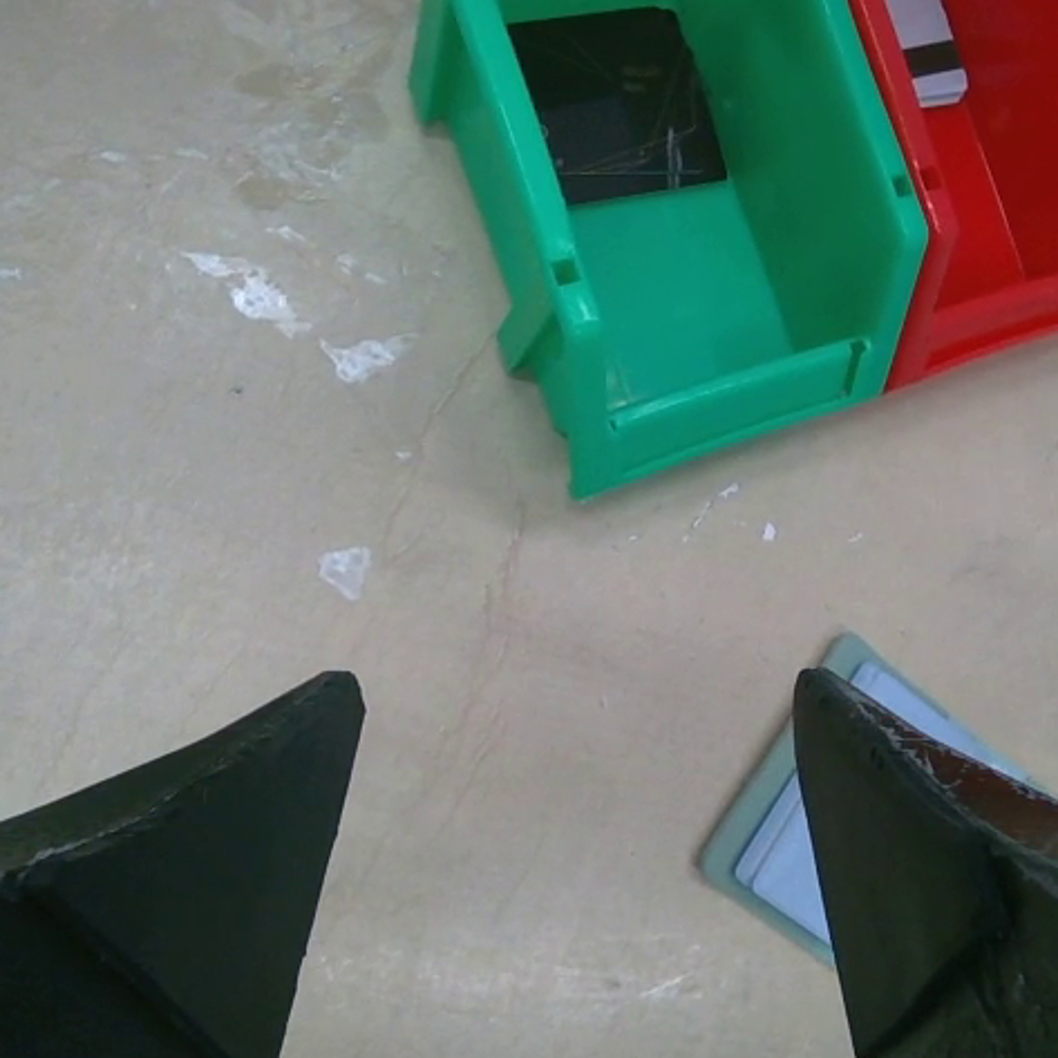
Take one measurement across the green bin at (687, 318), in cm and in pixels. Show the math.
Actual span ≈ 13.0 cm
Edge pixels: (496, 252), (887, 117)
Apparent span = √((887 - 496)² + (252 - 117)²) = 414 px
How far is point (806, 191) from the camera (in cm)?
29.6
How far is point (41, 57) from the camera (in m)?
0.265
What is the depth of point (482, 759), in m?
0.287
